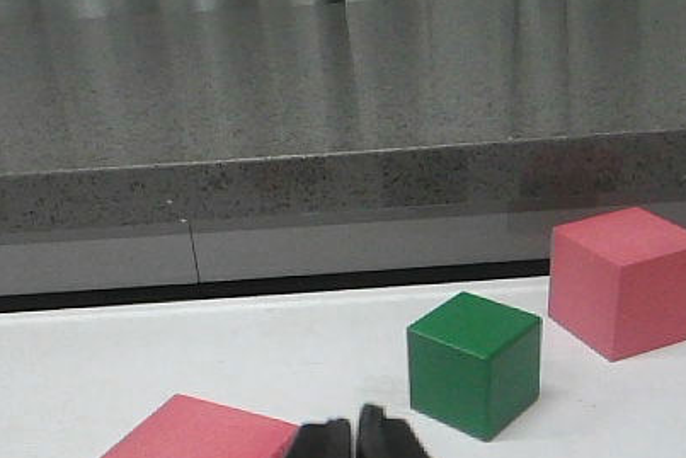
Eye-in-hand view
**Question:** For horizontal centring in the photo, must the green cube at (474, 361) travel left or right?
**Answer:** Left.

**Question:** With the gripper fingers opening to 1 inch, is the green cube at (474, 361) too wide to fit between them?
**Answer:** Yes.

